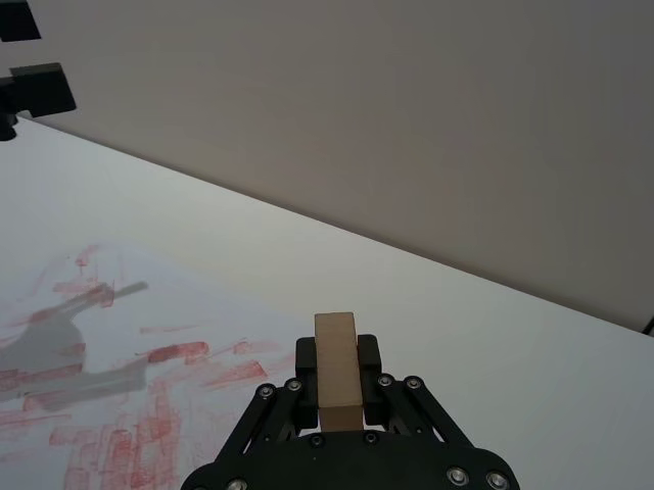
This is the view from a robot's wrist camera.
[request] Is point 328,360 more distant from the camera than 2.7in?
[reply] Yep.
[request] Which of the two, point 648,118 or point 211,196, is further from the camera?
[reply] Point 211,196.
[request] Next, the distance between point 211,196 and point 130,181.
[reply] 4.4in.
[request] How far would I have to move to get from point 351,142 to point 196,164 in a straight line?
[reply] 9.0in.
